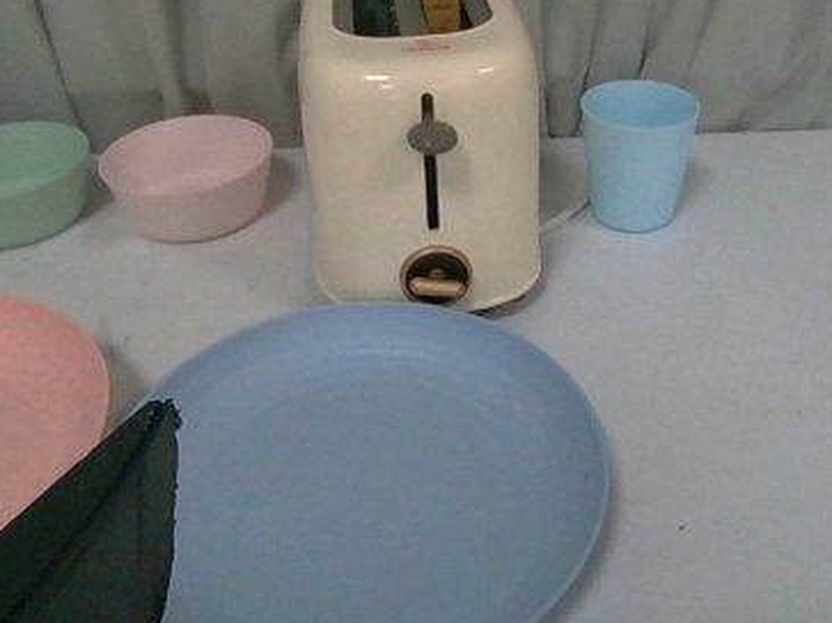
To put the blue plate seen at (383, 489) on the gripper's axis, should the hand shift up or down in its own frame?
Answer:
It's down in the gripper's frame.
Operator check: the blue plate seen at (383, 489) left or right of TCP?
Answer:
Pretty sure it's left.
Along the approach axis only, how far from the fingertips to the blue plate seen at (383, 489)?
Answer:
Close to 226mm.
